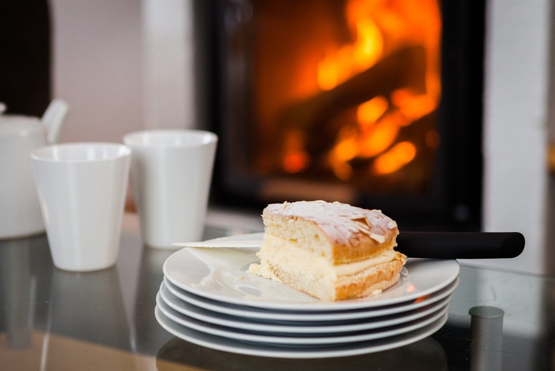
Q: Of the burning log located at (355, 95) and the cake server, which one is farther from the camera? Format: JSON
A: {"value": "burning log"}
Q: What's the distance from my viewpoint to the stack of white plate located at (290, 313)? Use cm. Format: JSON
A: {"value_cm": 57.7}
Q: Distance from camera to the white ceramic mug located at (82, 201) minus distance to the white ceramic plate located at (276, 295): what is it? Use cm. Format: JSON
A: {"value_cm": 11.3}
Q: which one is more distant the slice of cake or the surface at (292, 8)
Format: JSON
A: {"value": "surface at (292, 8)"}
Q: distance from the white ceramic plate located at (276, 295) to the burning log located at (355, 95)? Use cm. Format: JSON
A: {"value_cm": 99.8}
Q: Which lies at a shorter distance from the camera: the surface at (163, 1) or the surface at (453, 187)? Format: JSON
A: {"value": "surface at (453, 187)"}
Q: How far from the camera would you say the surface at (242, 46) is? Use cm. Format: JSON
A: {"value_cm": 172.8}
